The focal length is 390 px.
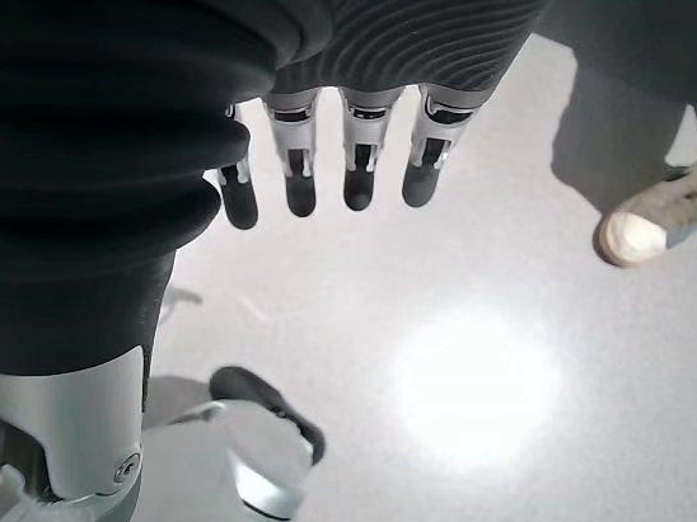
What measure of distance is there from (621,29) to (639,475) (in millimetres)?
754

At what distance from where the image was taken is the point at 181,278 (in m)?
0.617

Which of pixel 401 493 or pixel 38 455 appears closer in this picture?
pixel 38 455

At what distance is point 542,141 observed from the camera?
2.258 feet

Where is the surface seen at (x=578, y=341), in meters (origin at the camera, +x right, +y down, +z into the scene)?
(0.355, 0.125, 0.623)

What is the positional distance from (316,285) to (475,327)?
25.7cm

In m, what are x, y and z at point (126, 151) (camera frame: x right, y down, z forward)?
(-0.027, -0.013, 0.046)

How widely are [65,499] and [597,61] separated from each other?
2.993 ft

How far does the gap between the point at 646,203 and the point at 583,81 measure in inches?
9.82

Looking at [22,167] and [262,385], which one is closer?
[22,167]

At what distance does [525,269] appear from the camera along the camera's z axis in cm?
64.2

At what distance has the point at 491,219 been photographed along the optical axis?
657 millimetres

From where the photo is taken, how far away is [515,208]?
66.3 centimetres

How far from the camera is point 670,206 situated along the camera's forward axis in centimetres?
60.1

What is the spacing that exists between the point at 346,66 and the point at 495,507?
66.1 cm

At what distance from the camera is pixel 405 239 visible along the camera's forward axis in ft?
2.112

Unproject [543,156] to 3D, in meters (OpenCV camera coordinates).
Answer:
(0.330, -0.176, 0.683)

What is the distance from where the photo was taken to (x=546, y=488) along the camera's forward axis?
57.5 centimetres

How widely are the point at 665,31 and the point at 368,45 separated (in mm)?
962

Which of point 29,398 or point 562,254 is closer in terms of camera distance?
point 29,398

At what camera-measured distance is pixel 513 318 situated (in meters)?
0.625
